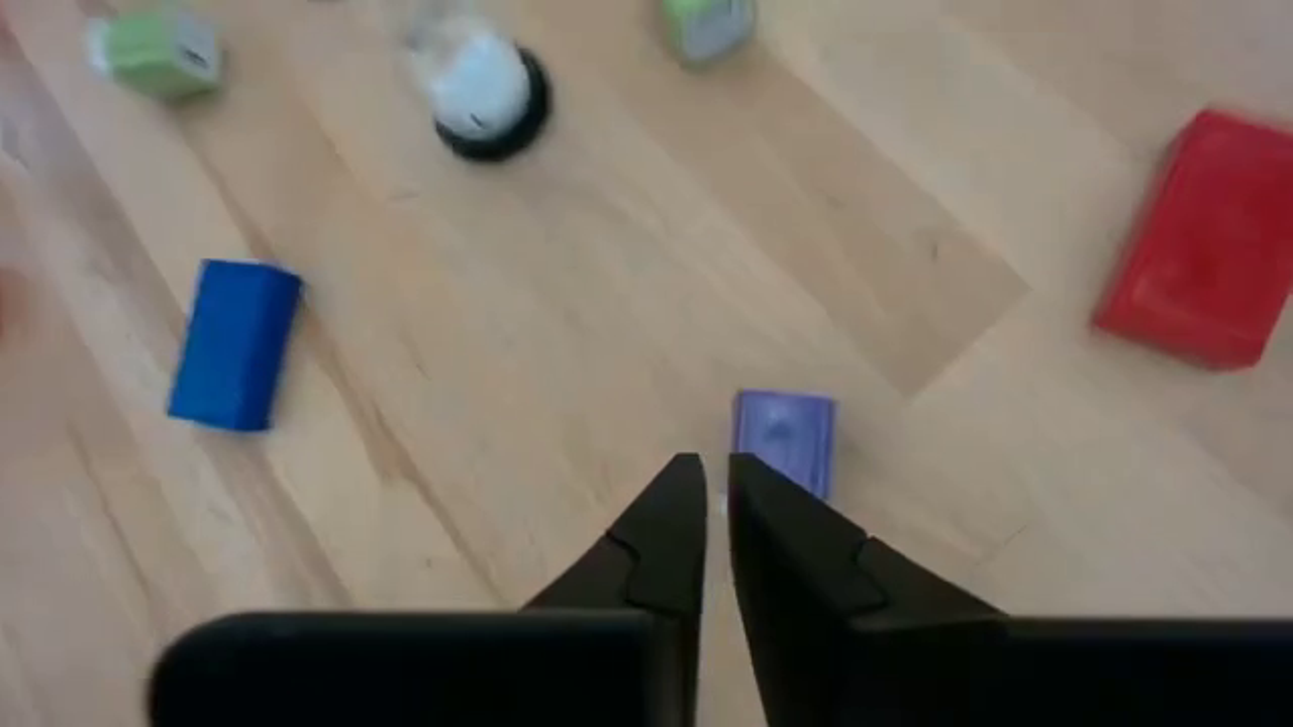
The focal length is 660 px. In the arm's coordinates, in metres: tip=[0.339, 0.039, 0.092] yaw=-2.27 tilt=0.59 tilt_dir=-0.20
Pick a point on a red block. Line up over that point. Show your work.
Red block: pixel (1209, 239)
Going straight down, the gripper lands at: (781, 474)
Gap right in the picture ≈ 0.110 m
Gap up in the picture ≈ 0.060 m
Picture right, in the arm's axes = (cos(yaw), sin(yaw)) = (cos(-2.27), sin(-2.27)) = (-0.644, -0.765)
Picture up, in the arm's axes = (-sin(yaw), cos(yaw)) = (0.765, -0.644)
Move = gap right × picture right + gap up × picture up = 0.110 × (-0.644, -0.765) + 0.060 × (0.765, -0.644) = (-0.025, -0.123) m
New position = tip + move = (0.339, 0.039) + (-0.025, -0.123) = (0.314, -0.084) m
Distance to move = √((-0.025)² + (-0.123)²) = 0.126 m
Lined up before moving (within 0.02 m)? 0.126 ≥ 0.02, so no
